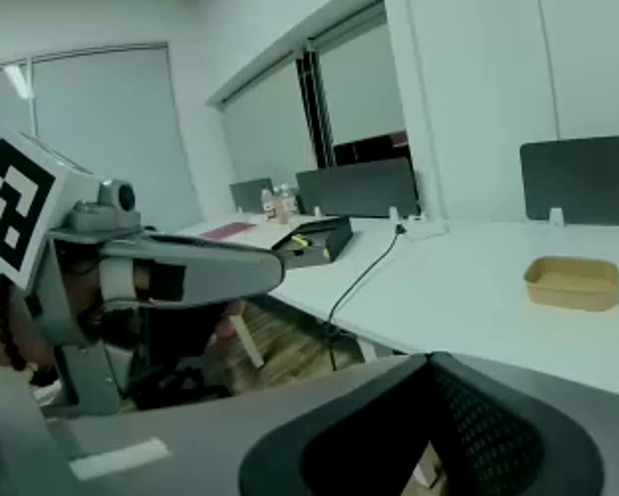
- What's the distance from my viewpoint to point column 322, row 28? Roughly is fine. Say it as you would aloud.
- one hundred thirty-nine centimetres
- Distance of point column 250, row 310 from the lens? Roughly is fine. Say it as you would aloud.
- two hundred fifty-six centimetres
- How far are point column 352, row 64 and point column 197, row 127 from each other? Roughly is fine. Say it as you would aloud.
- one hundred seventy-four centimetres
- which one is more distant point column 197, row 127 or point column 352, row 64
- point column 197, row 127
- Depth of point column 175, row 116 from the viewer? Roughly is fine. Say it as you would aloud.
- two hundred fifty-four centimetres
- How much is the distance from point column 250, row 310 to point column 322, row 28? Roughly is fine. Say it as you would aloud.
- two hundred seven centimetres
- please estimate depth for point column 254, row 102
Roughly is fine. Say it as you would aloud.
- two hundred nineteen centimetres
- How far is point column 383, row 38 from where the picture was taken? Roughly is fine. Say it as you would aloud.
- one hundred seventeen centimetres
